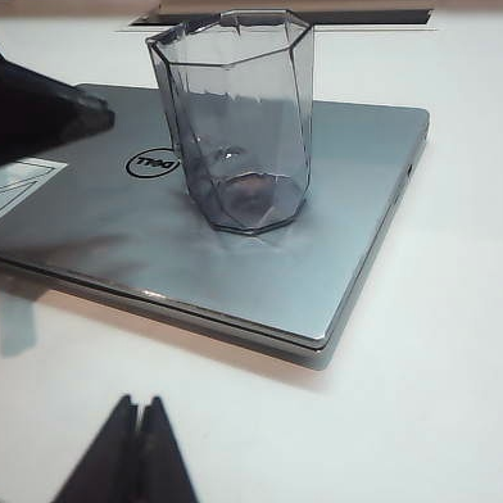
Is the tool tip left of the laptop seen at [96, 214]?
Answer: no
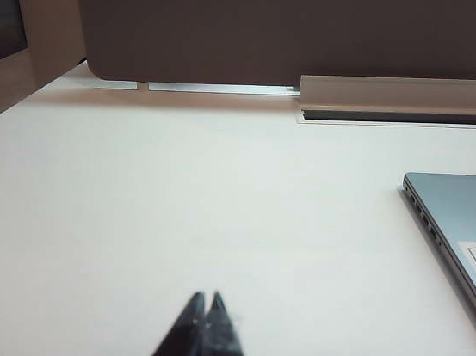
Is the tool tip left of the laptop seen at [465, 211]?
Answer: yes
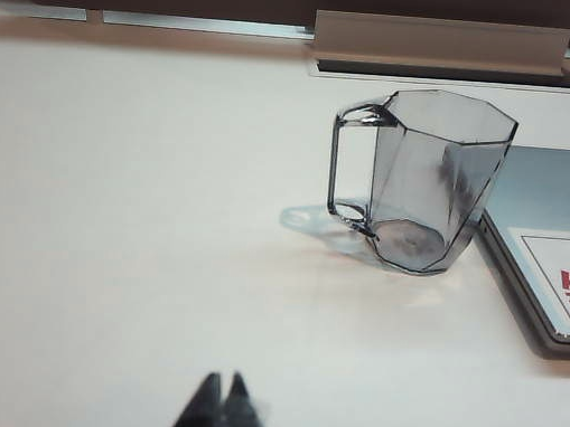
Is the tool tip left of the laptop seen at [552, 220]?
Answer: yes
